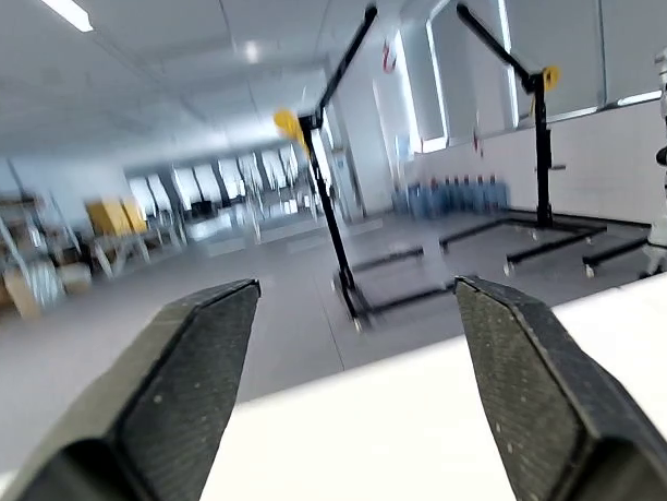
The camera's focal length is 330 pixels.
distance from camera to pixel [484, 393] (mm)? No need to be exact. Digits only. 80
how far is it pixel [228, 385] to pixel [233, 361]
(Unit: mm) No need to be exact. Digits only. 6
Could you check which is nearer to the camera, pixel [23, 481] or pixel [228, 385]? pixel [23, 481]
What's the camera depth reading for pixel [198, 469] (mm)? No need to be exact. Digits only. 67
